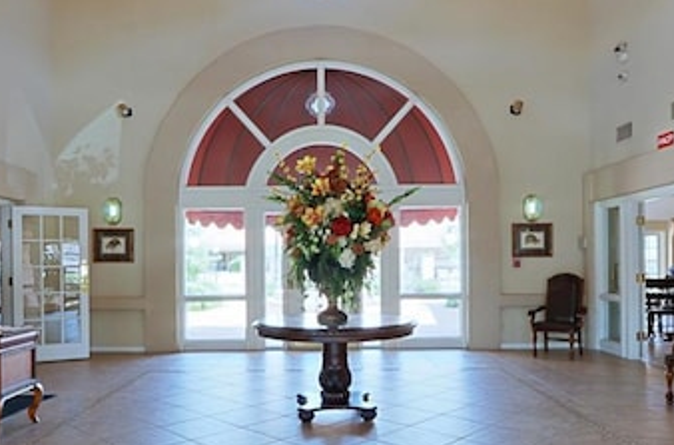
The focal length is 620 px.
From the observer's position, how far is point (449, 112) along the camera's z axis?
882cm

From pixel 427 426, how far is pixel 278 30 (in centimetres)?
613

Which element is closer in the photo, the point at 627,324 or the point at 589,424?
the point at 589,424

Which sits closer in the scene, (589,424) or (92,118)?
(589,424)

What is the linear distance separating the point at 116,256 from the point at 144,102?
7.12 ft

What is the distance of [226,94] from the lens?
8.80 meters

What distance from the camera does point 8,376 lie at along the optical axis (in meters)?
4.57

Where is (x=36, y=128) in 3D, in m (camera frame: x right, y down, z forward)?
(-3.95, -1.22, 8.27)

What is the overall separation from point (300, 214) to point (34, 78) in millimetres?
5376

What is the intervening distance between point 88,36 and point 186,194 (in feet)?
8.32

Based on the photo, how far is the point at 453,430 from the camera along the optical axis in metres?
4.59

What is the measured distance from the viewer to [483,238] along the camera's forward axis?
8.68 m

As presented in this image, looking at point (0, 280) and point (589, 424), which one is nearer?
point (589, 424)

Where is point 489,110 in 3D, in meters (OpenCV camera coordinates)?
(2.13, -1.54, 8.86)

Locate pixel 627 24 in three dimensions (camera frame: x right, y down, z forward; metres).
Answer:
(3.57, -2.40, 7.92)

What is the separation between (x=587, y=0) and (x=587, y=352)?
15.9 feet

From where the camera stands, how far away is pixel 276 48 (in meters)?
8.85

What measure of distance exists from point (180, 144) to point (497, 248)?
463cm

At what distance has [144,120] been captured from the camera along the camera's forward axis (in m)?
8.76

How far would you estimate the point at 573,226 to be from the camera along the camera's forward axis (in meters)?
8.71

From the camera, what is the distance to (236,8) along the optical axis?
8.89 metres
